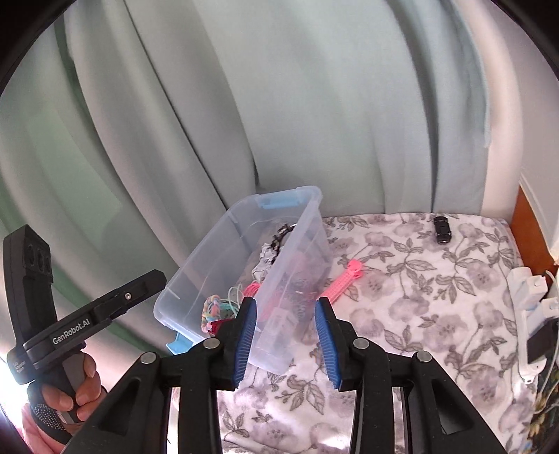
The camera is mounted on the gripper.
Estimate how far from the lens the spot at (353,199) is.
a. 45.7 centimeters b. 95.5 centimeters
a
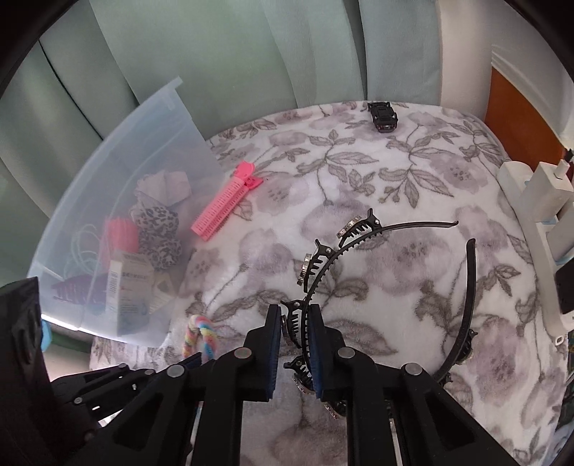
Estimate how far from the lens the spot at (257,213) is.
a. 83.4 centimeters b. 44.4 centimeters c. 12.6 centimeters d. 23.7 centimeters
d
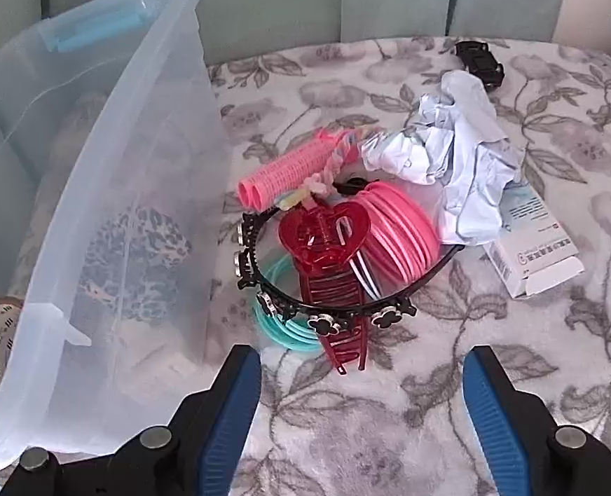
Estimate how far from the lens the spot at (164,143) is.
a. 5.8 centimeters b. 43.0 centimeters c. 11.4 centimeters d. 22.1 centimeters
d
